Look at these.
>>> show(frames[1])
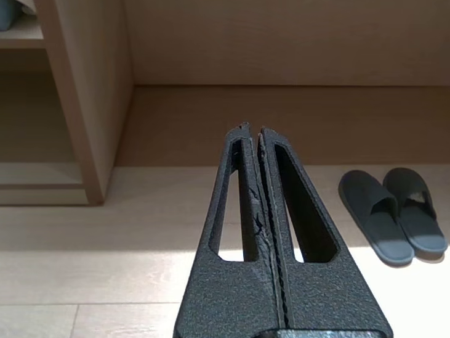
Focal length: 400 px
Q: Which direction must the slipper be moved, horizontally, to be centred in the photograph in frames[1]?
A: left
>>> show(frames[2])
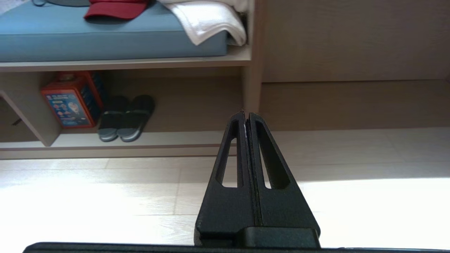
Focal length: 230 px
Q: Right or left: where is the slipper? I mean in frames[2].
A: left
